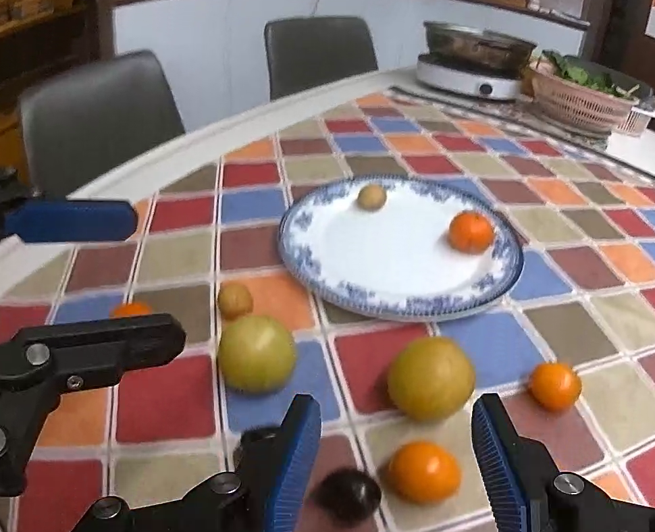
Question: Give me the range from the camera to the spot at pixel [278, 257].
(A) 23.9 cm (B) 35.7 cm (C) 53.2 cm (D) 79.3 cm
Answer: B

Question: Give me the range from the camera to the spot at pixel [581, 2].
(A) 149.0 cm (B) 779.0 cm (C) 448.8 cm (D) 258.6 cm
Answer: A

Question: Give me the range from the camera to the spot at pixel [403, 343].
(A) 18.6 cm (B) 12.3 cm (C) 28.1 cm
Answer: C

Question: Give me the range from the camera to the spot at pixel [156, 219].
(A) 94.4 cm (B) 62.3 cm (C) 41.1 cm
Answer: C

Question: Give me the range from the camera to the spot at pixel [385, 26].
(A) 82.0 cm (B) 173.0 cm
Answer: B

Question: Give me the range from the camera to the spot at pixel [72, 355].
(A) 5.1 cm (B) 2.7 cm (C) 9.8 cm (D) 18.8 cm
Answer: C

